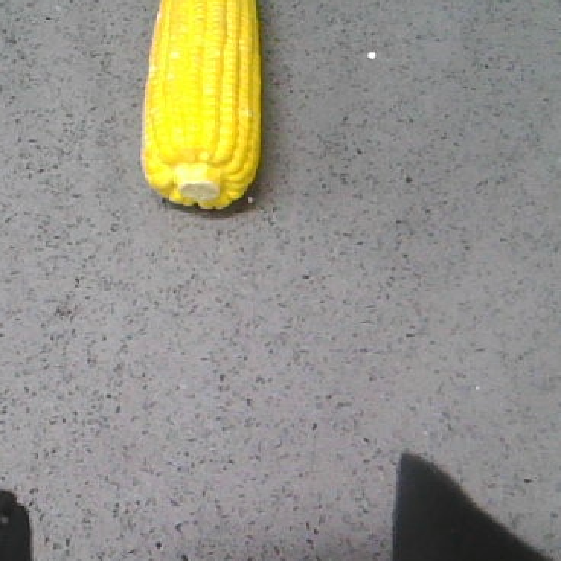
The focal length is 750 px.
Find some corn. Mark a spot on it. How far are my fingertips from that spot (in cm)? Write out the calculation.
Where the fingertips would meet: pixel (221, 540), depth ≈ 11.7 cm
Corn: pixel (201, 112), depth ≈ 31.1 cm
Ahead = object depth − fingertip depth = 31.1 − 11.7 = 19.4 cm
Right of the fingertips ≈ -0.3 cm
Down from the fingertips ≈ -12.4 cm
Distance = √(ahead² + right² + down²) = √(19.4² + (-0.3)² + (-12.4)²) = 23.0 cm
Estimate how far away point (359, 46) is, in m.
0.39
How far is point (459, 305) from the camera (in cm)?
31.8
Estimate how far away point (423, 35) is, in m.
0.39
